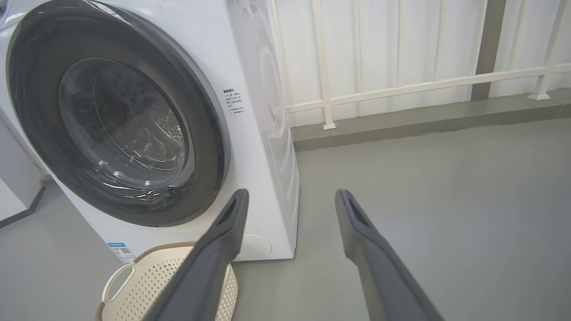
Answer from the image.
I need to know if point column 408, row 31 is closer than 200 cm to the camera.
yes
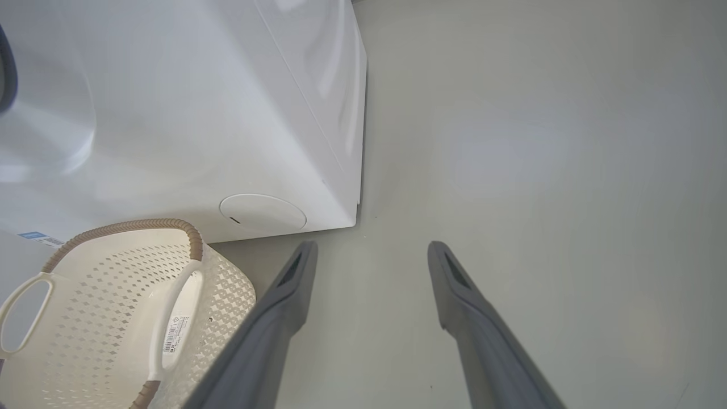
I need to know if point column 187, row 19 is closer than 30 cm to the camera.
yes
